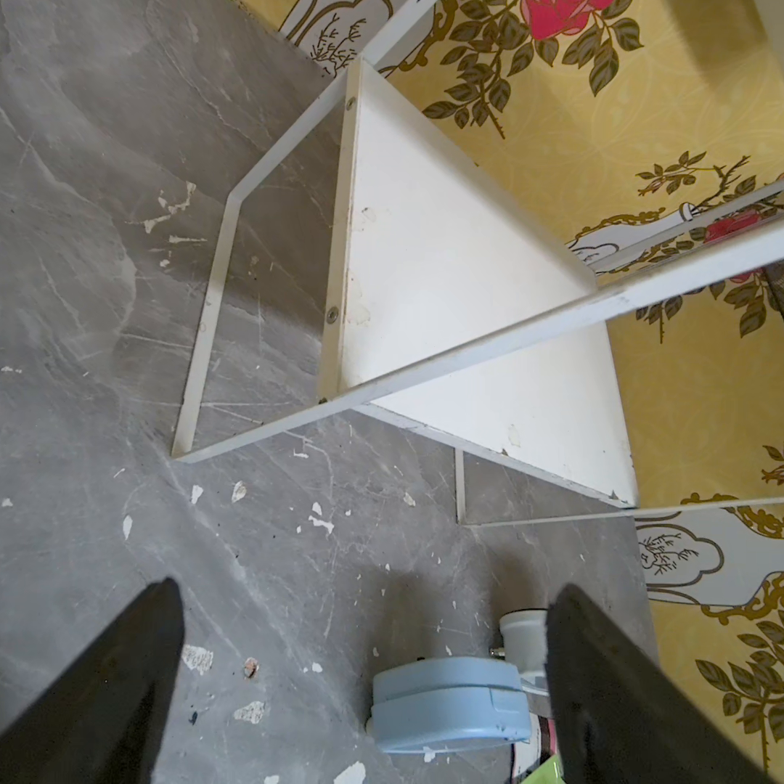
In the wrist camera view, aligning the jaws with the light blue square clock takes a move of 6 centimeters to the right and 23 centimeters down.
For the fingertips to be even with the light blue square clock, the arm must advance 10 centimeters.
